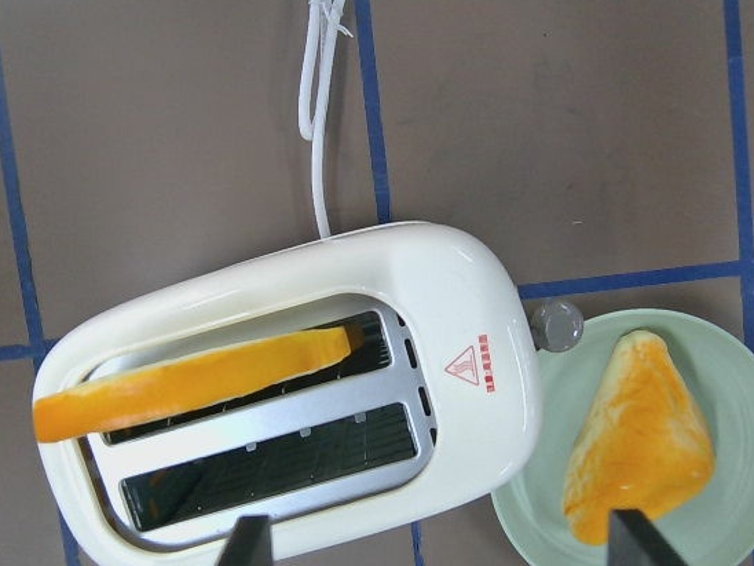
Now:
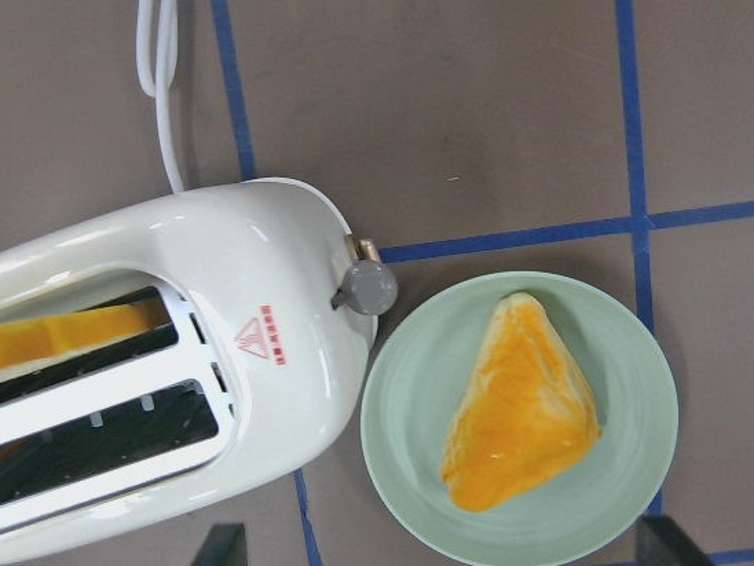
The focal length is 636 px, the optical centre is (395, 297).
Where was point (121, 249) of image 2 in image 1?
[351, 276]
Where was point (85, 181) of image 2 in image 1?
[227, 217]
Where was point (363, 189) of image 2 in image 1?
[492, 231]
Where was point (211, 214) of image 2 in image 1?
[432, 245]
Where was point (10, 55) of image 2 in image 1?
[163, 99]
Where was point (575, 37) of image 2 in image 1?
[692, 97]
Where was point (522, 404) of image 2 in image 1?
[652, 436]
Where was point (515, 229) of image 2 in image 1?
[632, 271]
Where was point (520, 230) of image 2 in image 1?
[638, 272]
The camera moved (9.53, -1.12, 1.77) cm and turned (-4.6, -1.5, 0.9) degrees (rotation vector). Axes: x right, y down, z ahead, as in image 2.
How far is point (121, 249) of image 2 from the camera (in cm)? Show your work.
In image 1: (351, 276)
Lens distortion: small
With the camera's turn undone = (351, 276) rotated by (4.6, 1.5, -0.9) degrees = (367, 225)
Parallax in x = 367 - 121 = 246 px
Pixels from centre = 367 - 395 = -28 px
Depth = (focal length * move right - pixels from centre * move ahead) / parallax = (636 * 9.53 - (-28) * 1.77) / 246 = (6061.08 - (-49.56)) / 246 = 6110.64 / 246 = 24.8 cm
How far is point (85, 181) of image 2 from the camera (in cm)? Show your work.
In image 1: (227, 217)
Lens distortion: small
With the camera's turn undone = (227, 217) rotated by (4.6, 1.5, -0.9) degrees = (241, 168)
Parallax in x = 241 - 85 = 156 px
Pixels from centre = 241 - 395 = -154 px
Depth = (focal length * move right - pixels from centre * move ahead) / parallax = (636 * 9.53 - (-154) * 1.77) / 156 = (6061.08 - (-272.58)) / 156 = 6333.66 / 156 = 40.6 cm
